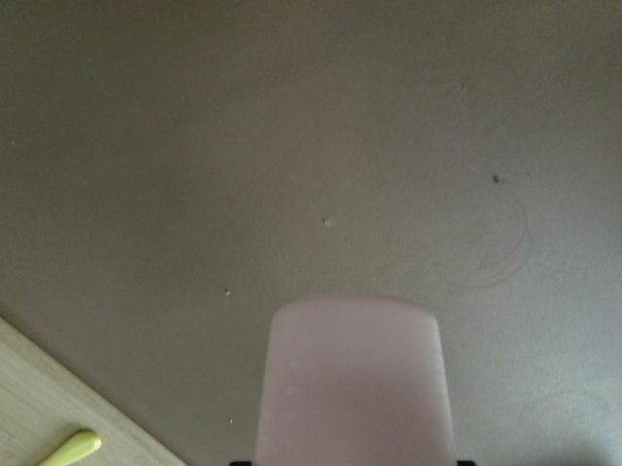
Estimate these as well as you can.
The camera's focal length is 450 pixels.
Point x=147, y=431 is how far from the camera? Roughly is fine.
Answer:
0.39 m
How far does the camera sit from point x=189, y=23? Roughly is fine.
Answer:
0.20 m
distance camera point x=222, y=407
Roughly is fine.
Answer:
0.37 m
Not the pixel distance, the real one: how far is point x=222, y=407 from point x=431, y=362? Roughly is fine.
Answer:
0.27 m
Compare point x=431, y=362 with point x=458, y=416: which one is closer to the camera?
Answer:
point x=431, y=362
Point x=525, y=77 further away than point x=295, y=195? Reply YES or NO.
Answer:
NO
